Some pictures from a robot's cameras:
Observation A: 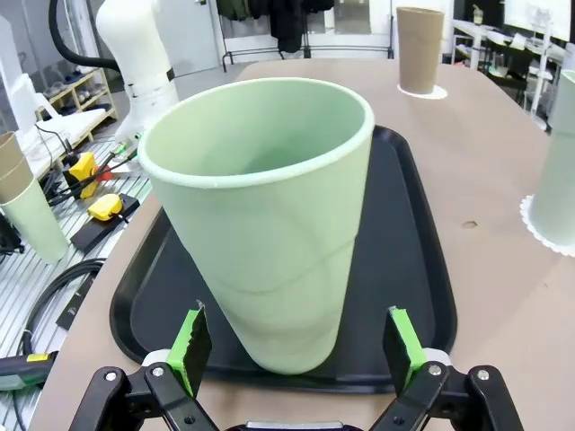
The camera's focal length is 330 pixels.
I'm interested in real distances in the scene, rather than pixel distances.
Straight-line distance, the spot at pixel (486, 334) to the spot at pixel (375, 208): 16 cm.
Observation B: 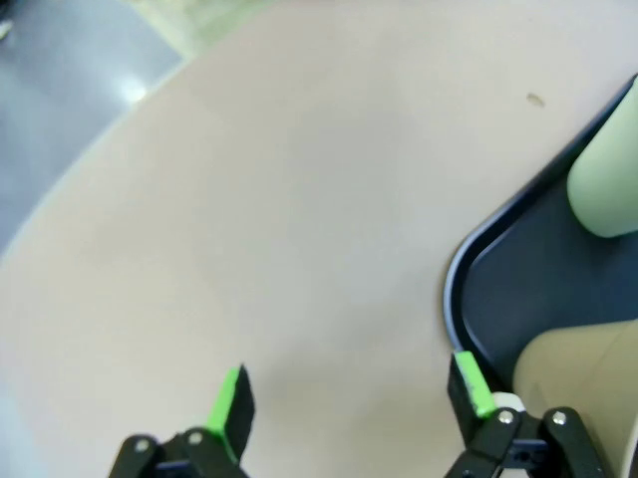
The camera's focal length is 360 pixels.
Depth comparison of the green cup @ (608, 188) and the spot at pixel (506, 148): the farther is the spot at pixel (506, 148).
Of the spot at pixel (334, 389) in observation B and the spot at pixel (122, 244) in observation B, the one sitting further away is the spot at pixel (122, 244) in observation B.
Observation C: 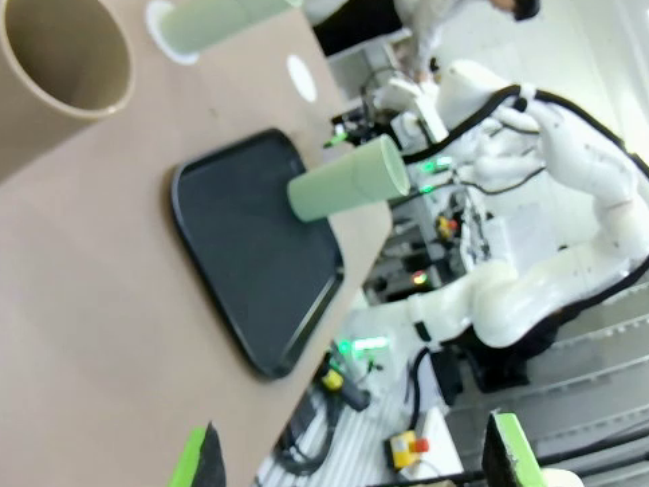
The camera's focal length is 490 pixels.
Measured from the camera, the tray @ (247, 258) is 57 cm away.
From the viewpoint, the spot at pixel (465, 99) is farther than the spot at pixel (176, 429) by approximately 45 cm.
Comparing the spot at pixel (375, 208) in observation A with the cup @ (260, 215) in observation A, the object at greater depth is the spot at pixel (375, 208) in observation A.
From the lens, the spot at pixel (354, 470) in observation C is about 94 cm away.
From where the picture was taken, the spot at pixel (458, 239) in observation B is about 24 cm away.
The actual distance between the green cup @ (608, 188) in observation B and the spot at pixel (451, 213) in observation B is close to 11 cm.
